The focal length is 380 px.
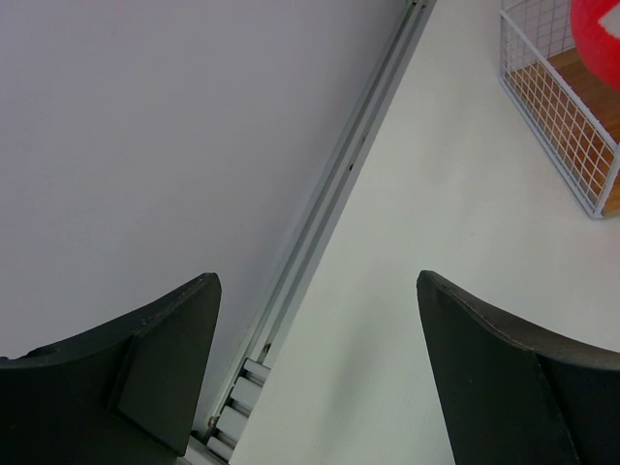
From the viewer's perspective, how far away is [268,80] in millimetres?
383

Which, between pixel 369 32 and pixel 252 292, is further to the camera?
pixel 369 32

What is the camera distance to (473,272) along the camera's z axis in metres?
0.33

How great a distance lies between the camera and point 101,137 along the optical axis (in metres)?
0.26

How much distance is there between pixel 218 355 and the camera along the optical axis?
1.278 feet

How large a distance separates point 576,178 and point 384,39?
1.181 ft

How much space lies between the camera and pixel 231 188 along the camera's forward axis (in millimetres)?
367

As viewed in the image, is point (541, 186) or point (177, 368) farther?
point (541, 186)

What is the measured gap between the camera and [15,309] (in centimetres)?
23.4

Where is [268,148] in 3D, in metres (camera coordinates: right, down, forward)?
(-0.049, -0.089, 0.401)

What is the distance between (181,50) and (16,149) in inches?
5.52

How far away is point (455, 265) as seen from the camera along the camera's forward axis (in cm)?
33.5

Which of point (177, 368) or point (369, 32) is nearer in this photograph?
point (177, 368)

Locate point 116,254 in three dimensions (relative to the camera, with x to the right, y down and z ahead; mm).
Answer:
(-149, 16, 283)

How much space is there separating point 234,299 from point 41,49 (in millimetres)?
262

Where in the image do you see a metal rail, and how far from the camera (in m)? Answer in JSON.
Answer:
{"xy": [339, 185], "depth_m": 0.456}

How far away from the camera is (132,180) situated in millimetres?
282

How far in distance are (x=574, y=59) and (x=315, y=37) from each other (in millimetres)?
273
